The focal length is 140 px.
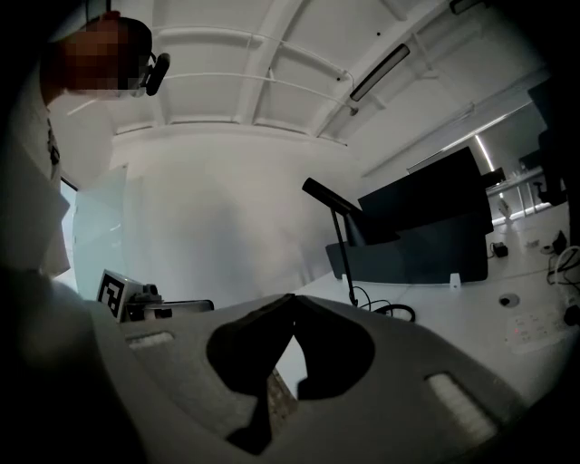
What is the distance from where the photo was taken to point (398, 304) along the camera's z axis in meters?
0.388

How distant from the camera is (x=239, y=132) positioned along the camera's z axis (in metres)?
2.056

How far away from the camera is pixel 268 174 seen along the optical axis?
2.024 m

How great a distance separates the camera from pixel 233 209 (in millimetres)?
1668

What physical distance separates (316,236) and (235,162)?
65.34 inches

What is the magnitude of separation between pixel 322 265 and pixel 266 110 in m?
2.895

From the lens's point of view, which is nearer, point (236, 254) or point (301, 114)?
point (236, 254)

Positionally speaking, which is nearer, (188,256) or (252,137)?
(188,256)

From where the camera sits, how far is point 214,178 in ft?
5.505

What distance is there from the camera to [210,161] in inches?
67.56

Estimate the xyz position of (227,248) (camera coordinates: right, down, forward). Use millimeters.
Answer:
(-750, 235, 1513)

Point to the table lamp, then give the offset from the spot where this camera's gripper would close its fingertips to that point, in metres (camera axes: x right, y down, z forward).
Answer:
(342, 244), offset (0.156, -0.008, 0.277)

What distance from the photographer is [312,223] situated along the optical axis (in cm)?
206.4

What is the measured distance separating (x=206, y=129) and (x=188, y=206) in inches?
56.61

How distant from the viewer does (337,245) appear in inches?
32.00

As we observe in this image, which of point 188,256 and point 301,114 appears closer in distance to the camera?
point 188,256

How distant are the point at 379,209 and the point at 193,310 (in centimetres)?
83.6

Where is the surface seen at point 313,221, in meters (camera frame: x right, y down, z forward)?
(0.340, -0.110, 2.082)
